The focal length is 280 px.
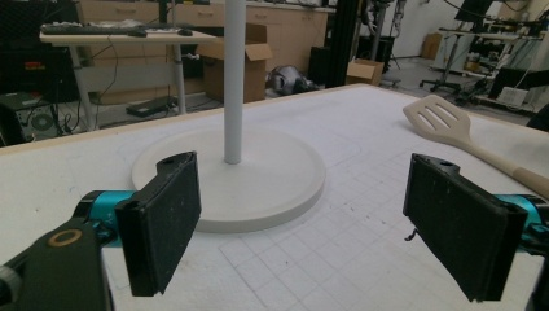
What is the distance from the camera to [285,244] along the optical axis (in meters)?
0.226

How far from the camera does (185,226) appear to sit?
0.284 feet

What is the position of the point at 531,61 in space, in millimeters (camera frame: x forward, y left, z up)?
(2859, -2628, 961)

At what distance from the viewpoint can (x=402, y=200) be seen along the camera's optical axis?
11.45 inches

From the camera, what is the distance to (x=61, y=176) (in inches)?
11.40

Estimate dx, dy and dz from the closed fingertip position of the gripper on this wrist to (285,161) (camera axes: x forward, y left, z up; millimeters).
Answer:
(215, -3, 1)

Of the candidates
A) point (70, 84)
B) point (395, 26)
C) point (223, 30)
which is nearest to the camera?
point (70, 84)

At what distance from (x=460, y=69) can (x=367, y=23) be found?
193.7cm

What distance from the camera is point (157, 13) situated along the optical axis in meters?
2.032

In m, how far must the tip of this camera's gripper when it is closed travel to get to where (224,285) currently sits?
0.119

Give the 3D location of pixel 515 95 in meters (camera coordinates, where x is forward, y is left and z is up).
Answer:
(2.820, -2.441, 0.609)

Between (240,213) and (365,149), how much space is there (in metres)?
0.226

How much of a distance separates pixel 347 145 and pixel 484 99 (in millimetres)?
3441

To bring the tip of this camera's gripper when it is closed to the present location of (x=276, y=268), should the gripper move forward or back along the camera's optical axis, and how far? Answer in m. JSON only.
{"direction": "forward", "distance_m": 0.091}

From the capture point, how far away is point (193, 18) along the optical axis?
243.8cm

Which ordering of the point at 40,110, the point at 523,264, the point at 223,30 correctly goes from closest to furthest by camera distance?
the point at 523,264 < the point at 40,110 < the point at 223,30

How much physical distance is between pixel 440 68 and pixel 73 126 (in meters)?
5.061

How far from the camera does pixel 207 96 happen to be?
266.0 centimetres

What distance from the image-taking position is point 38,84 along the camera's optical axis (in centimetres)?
211.8

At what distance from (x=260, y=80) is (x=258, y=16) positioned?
86.5 cm

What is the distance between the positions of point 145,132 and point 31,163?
0.130 metres

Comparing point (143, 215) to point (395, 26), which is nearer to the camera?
point (143, 215)

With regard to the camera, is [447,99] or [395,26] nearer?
[447,99]

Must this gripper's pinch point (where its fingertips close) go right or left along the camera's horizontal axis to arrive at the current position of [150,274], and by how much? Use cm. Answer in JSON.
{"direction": "left", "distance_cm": 3.9}

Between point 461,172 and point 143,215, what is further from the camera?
point 461,172

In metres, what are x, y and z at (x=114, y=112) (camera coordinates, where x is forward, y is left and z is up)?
(2.216, 1.269, 0.344)

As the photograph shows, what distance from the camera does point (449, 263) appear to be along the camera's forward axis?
0.258ft
